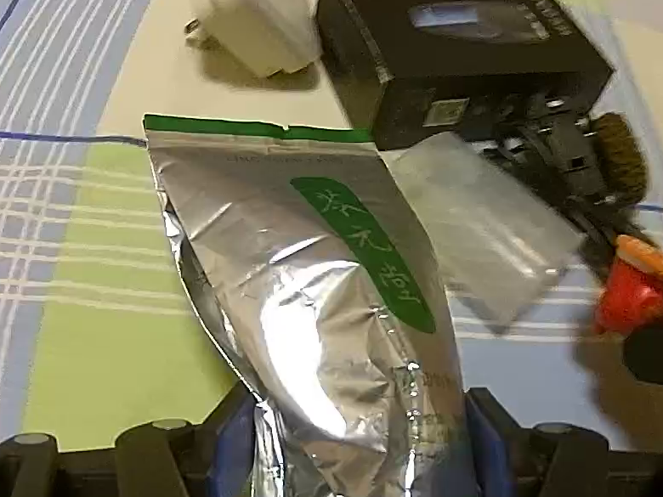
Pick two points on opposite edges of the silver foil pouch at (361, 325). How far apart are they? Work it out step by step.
Real span ≈ 5.3 cm
Edges: (225, 359), (446, 305)
Span in pixels = sqrt((446 - 225)^2 + (359 - 305)^2) = 228 px
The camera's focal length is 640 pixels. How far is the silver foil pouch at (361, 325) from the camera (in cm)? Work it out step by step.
Distance = focal length * real span / span in pixels = 640 * 5.3 / 228 = 14.9 cm
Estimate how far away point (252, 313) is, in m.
0.14
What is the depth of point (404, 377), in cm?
13.3
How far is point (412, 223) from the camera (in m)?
0.17
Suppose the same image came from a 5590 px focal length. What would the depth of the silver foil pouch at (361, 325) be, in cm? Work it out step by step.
Distance = focal length * real span / span in pixels = 5590 * 5.3 / 228 = 129.9 cm
